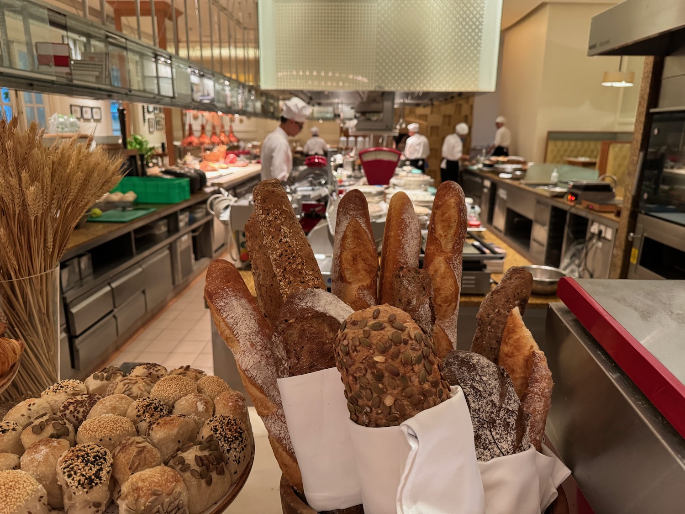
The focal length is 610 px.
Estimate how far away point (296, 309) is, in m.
0.768
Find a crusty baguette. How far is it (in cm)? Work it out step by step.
Pixel: (252, 356)
Opposite edges: (217, 259), (299, 489)
Span in the image = sqrt((299 - 217)^2 + (489 - 259)^2) = 244 px
Physical span: about 32.8 cm
Distance from the camera = focal length * physical span / span in the image = 610 * 32.8 / 244 = 82.0 cm
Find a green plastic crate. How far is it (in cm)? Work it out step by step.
Pixel: (155, 189)
Opposite edges: (115, 186), (190, 191)
Span in the image = sqrt((190 - 115)^2 + (191 - 186)^2) = 75 px
Physical span: about 50.0 cm
Distance from the camera = focal length * physical span / span in the image = 610 * 50.0 / 75 = 406.7 cm
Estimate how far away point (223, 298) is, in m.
0.826
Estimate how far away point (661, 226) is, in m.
2.733
